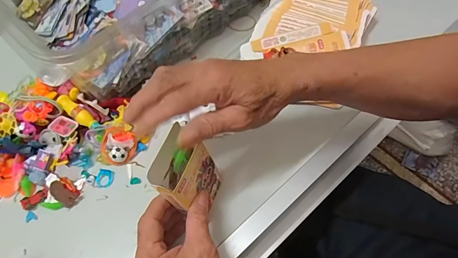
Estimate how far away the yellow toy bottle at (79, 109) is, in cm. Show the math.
Edges: (56, 99), (95, 123)
True size ≈ 6.2 cm
Size in the image = sqrt((95 - 56)^2 + (123 - 99)^2) = 46 px
Focal length ≈ 310 px
Depth = focal length * true size / size in the image = 310 * 6.2 / 46 = 41.8 cm
